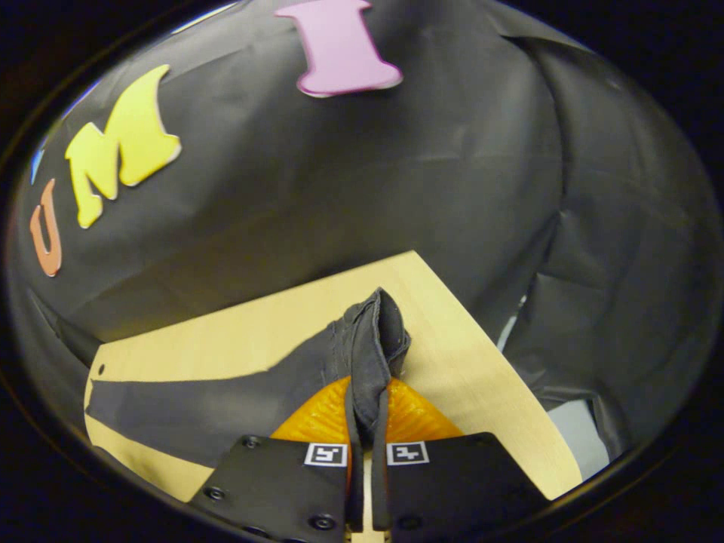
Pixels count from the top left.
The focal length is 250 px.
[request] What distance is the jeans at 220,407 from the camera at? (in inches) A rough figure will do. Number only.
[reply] 10
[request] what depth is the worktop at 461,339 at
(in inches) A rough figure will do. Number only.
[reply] 11
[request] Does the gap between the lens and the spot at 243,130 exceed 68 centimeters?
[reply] no
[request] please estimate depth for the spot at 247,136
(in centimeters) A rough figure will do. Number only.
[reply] 30
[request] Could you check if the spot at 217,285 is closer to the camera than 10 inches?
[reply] no
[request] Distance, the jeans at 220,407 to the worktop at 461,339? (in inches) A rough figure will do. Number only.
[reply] 14
